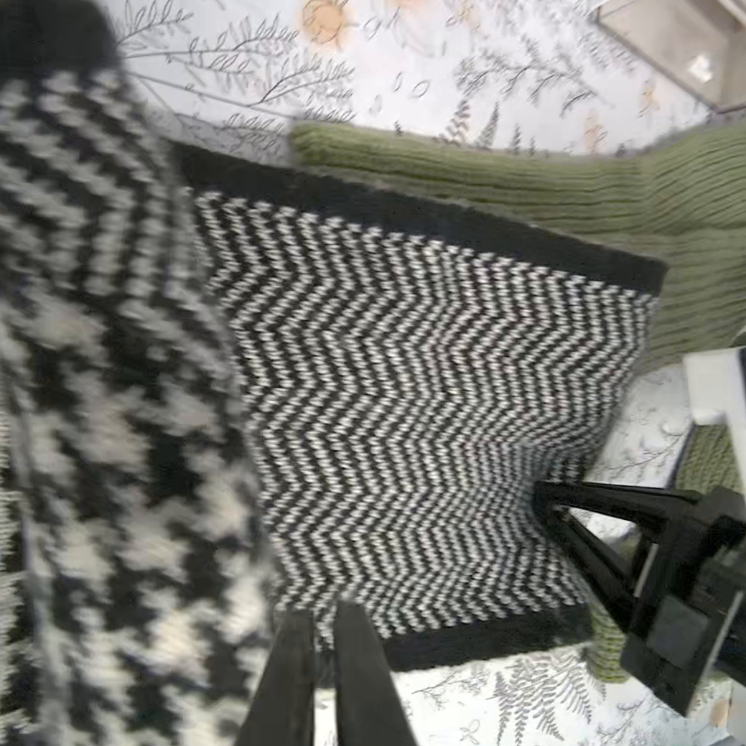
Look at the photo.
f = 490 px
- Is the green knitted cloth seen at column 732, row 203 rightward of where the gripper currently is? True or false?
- True.
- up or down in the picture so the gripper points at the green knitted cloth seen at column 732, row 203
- Up.
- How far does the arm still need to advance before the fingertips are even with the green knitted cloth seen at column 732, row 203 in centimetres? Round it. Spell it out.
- Twenty-eight centimetres.
